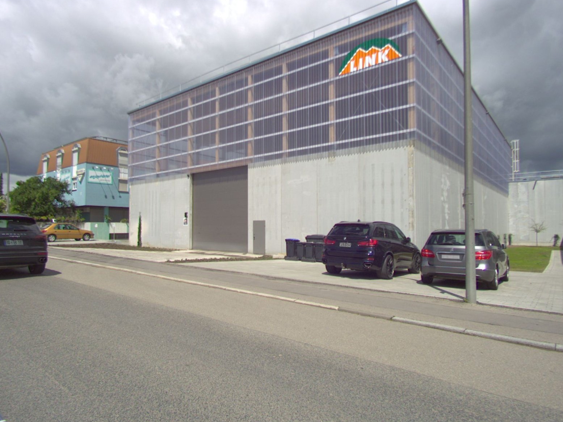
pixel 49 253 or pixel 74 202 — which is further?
pixel 74 202

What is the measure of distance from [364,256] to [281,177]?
13112 mm

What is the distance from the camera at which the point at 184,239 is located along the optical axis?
2864 centimetres

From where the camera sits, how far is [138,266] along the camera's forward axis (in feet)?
39.4

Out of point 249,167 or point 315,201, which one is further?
point 249,167

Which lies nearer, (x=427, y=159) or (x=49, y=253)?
(x=49, y=253)

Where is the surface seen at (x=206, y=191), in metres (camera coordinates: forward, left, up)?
(27.76, 5.84, 1.48)

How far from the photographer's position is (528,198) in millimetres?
47635

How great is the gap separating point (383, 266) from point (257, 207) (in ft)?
46.8

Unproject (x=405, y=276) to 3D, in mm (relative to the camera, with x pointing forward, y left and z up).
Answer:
(11766, -3904, -2010)

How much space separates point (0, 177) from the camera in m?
74.7

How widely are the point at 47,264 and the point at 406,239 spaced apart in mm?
10882

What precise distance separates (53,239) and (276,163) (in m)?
15.9

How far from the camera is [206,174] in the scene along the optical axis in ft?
91.0

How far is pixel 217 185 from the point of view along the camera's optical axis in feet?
88.6

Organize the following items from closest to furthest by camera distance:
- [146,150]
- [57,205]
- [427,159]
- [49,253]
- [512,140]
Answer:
[49,253] → [427,159] → [146,150] → [57,205] → [512,140]

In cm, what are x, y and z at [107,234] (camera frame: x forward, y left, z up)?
(4172, 2083, -270)

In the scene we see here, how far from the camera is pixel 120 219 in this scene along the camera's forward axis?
152 feet

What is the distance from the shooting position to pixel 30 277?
871cm

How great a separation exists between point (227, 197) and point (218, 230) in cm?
250

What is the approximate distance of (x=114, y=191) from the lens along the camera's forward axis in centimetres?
4256

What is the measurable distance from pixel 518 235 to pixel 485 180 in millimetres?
18520

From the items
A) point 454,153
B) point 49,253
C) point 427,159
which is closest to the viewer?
point 49,253
